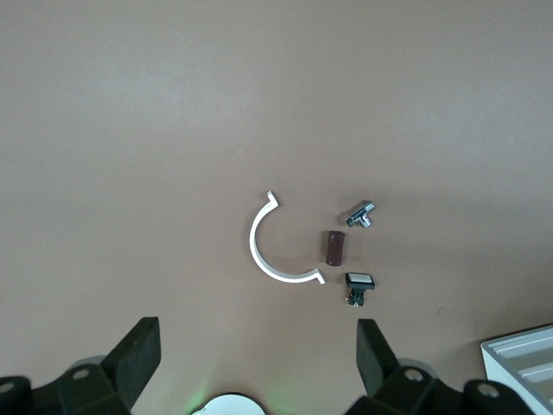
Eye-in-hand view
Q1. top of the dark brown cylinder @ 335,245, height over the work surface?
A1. It reaches 25 mm.

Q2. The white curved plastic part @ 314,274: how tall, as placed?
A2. It stands 19 mm high.

